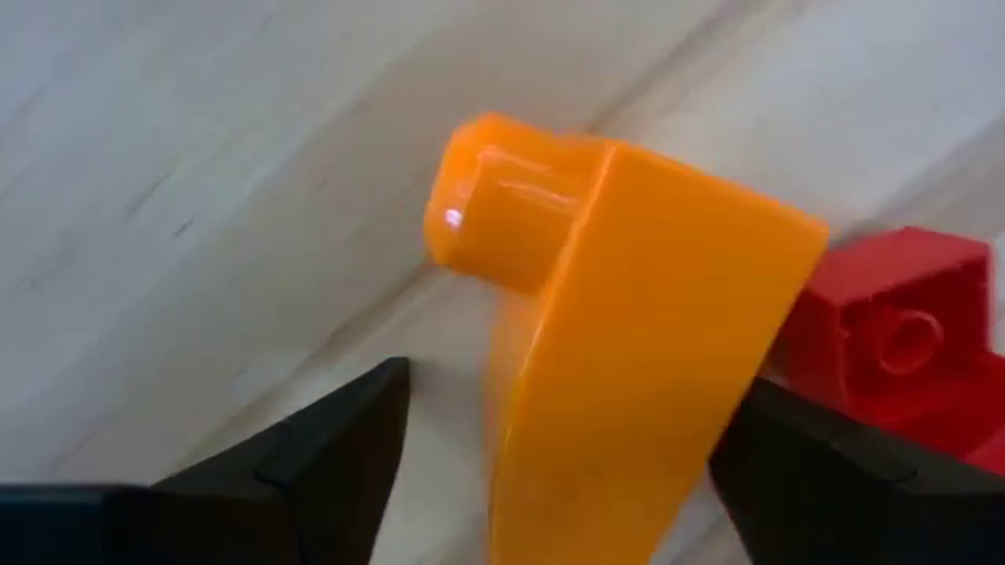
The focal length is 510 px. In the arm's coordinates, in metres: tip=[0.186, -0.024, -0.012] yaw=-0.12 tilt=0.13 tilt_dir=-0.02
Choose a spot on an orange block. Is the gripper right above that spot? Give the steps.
Orange block: at (630, 314)
Where the gripper would land: (553, 376)
Error right in the picture ≈ 0.004 m
Error up in the picture ≈ 0.027 m
Picture right, in the arm's axes = (cos(yaw), sin(yaw)) = (cos(-0.12), sin(-0.12)) = (0.993, -0.120)
Picture up, in the arm's axes = (-sin(yaw), cos(yaw)) = (0.120, 0.993)
Move = error right × picture right + error up × picture up = 0.004 × (0.993, -0.120) + 0.027 × (0.120, 0.993) = (0.007, 0.026) m
Target = tip + move = (0.186, -0.024) + (0.007, 0.026) = (0.193, 0.002) m
Length of the move = √(0.007² + 0.026²) = 0.027 m
Lined up (within 0.02 m)? 0.027 ≥ 0.02, so no
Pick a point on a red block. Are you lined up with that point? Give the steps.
Red block: at (895, 339)
Where the gripper would land: (553, 376)
Error right in the picture ≈ 0.063 m
Error up in the picture ≈ 0.013 m
Picture right, in the arm's axes = (cos(yaw), sin(yaw)) = (cos(-0.12), sin(-0.12)) = (0.993, -0.120)
Picture up, in the arm's axes = (-sin(yaw), cos(yaw)) = (0.120, 0.993)
Move = error right × picture right + error up × picture up = 0.063 × (0.993, -0.120) + 0.013 × (0.120, 0.993) = (0.064, 0.005) m
Target = tip + move = (0.186, -0.024) + (0.064, 0.005) = (0.250, -0.019) m
Length of the move = √(0.064² + 0.005²) = 0.064 m
Lined up (within 0.02 m)? 0.064 ≥ 0.02, so no
